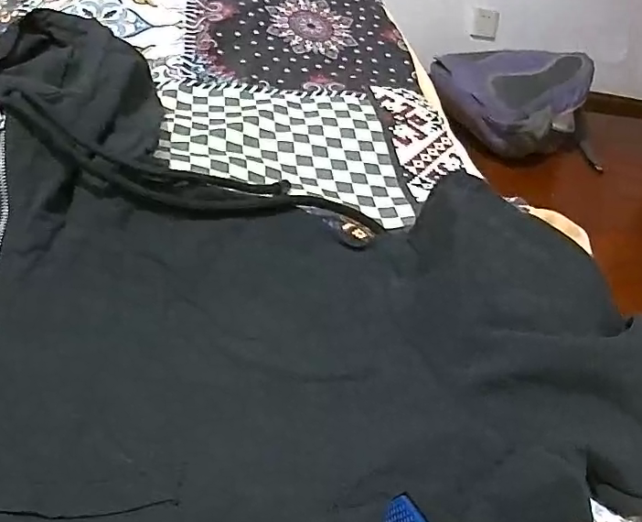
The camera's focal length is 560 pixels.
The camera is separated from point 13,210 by 0.31m.
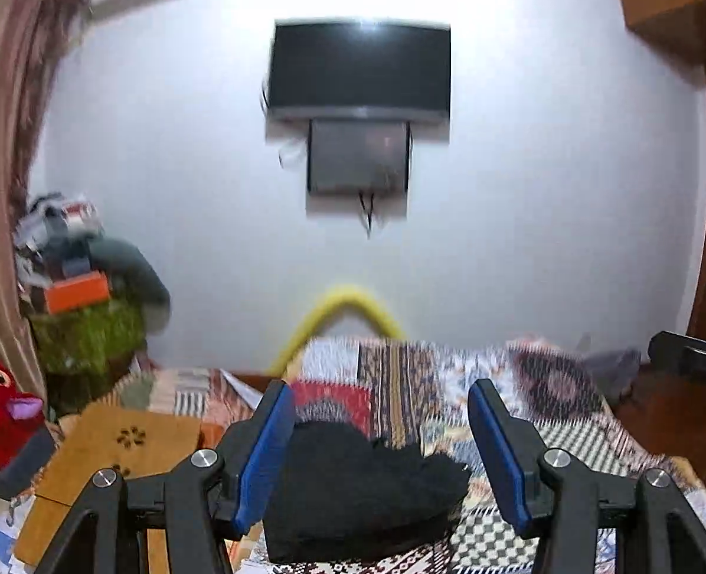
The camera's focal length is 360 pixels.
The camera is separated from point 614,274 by 1.52m.
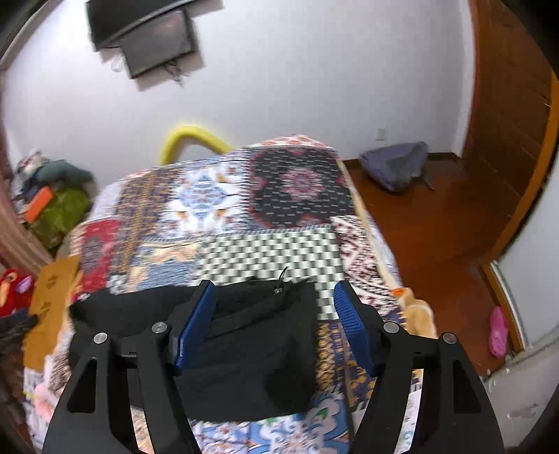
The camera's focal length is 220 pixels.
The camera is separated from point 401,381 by 0.05m.
